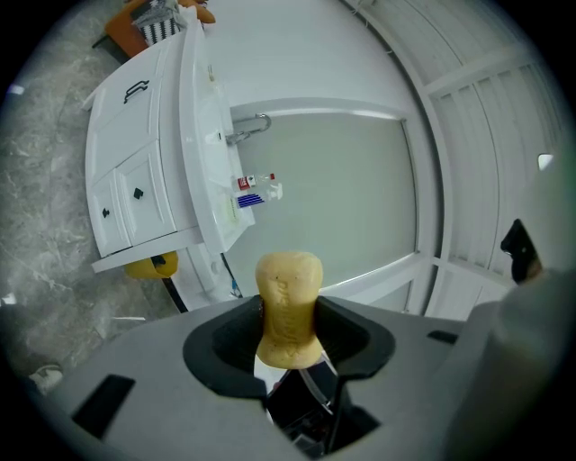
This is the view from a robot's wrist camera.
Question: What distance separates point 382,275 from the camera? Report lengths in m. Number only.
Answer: 1.226

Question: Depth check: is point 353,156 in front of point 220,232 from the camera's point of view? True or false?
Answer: false

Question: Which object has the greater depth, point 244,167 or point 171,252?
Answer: point 244,167

